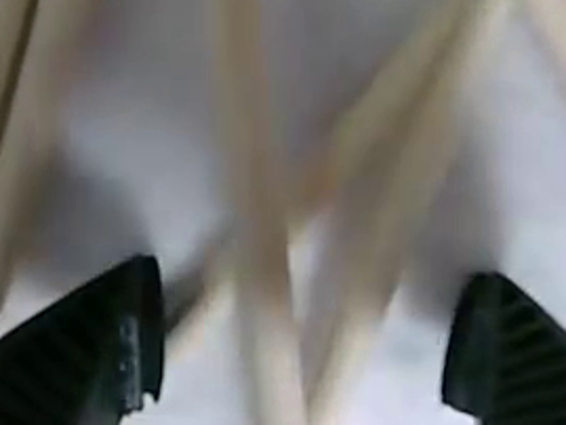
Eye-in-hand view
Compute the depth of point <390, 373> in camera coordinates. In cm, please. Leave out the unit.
12.7
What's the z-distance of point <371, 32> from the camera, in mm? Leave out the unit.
104
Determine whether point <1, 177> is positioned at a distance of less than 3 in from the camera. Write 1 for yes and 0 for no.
0
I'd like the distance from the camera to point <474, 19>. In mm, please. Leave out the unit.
104
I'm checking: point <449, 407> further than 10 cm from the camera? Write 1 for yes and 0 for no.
1
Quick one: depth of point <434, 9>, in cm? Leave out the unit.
10.4
